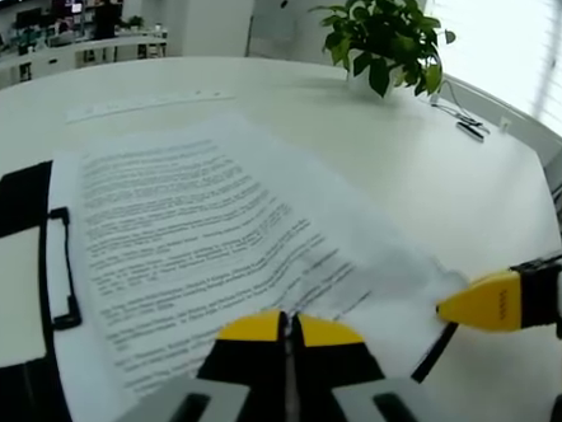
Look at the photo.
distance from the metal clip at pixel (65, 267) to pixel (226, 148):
18.6 centimetres
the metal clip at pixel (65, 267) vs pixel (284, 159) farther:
Pixel (284, 159)
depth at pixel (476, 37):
138.3 centimetres
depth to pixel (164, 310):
11.3 centimetres
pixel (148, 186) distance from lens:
18.6 centimetres
